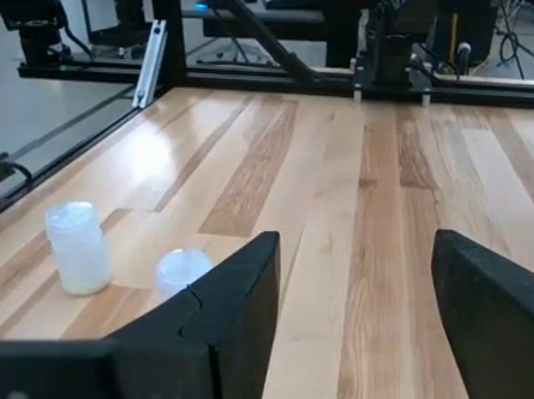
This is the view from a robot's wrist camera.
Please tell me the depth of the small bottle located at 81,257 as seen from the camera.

The depth is 31.0 centimeters.

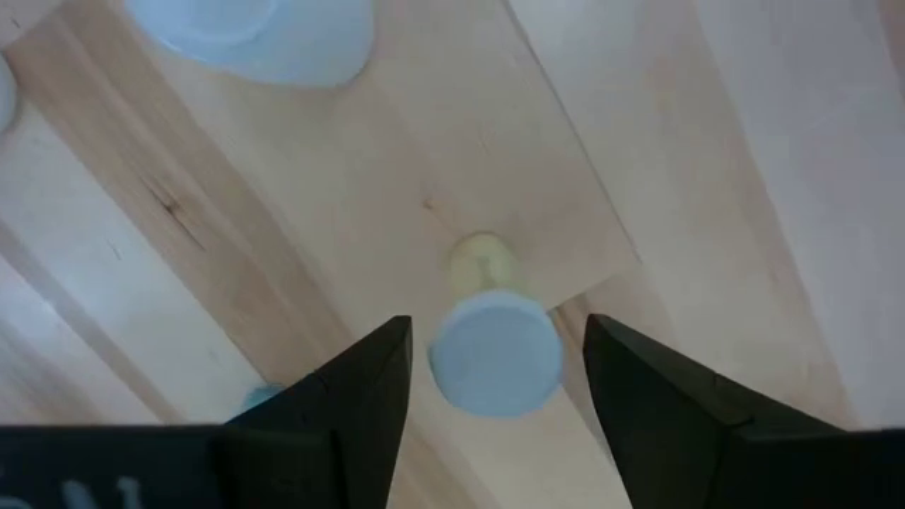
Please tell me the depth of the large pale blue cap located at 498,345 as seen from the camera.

The depth is 9.1 centimeters.

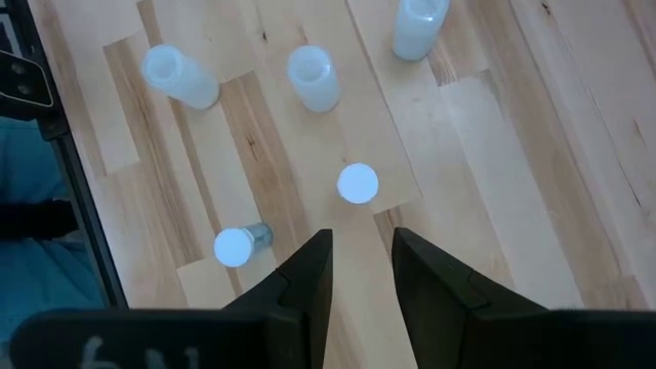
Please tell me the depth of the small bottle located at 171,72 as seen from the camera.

The depth is 23.4 centimeters.

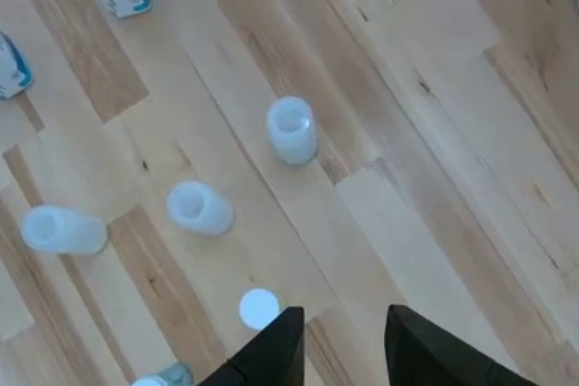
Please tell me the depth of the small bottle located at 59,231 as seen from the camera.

The depth is 30.5 centimeters.

